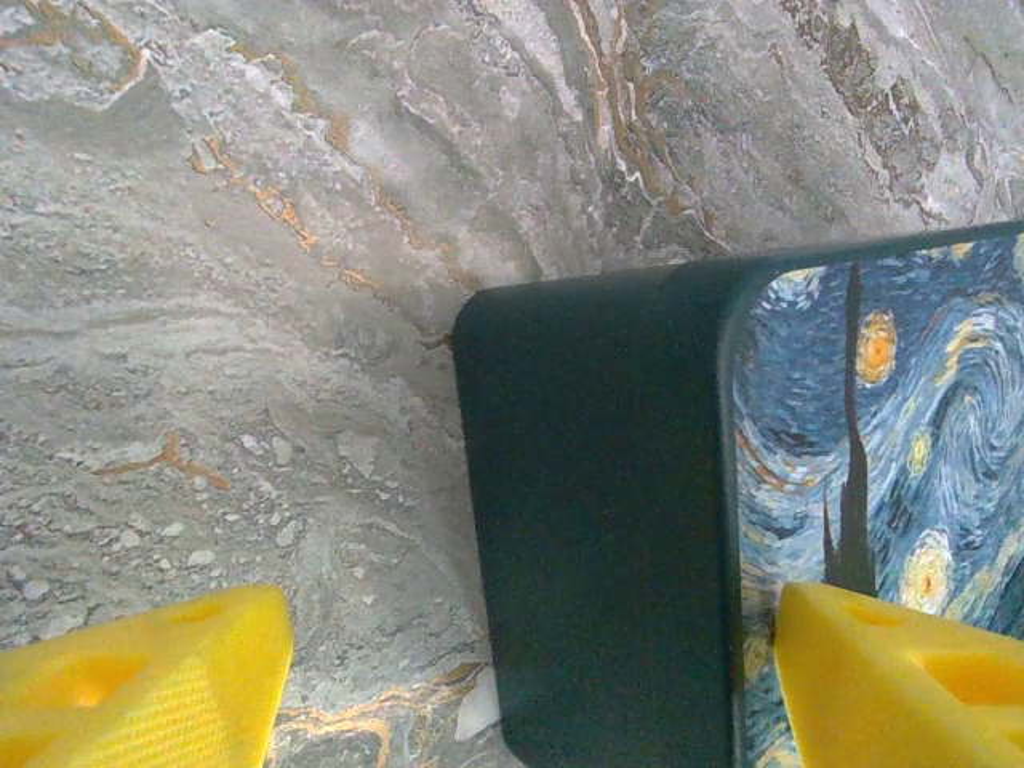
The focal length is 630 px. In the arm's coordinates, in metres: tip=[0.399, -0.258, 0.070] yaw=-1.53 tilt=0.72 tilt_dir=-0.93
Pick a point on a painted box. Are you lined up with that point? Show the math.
Painted box: pixel (608, 528)
Where the gripper would land if lowered vertically: (382, 533)
Offset right in the image ~ 0.018 m
Offset up in the image ~ 0.010 m
Image right, in the arm's axes = (cos(yaw), sin(yaw)) = (cos(-1.53), sin(-1.53)) = (0.041, -0.999)
Image up, in the arm's axes = (-sin(yaw), cos(yaw)) = (0.999, 0.041)
Move = offset right * image right + offset up * image up = 0.018 * (0.041, -0.999) + 0.010 * (0.999, 0.041) = (0.011, -0.018) m
Target = tip + move = (0.399, -0.258) + (0.011, -0.018) = (0.410, -0.276) m
Distance to move = sqrt(0.011**2 + (-0.018)**2) = 0.021 m
Lined up (within 0.02 m)? 0.021 >= 0.02, so no
